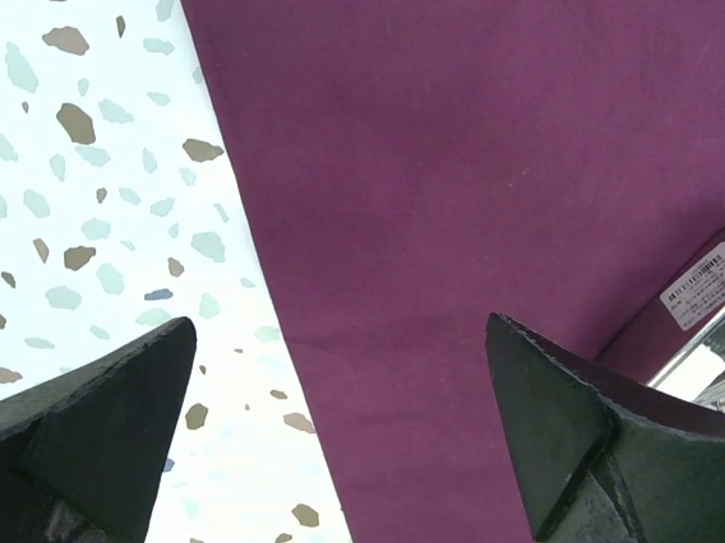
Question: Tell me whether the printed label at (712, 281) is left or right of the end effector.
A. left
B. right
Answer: B

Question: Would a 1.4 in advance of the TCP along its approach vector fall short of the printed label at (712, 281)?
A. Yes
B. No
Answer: A

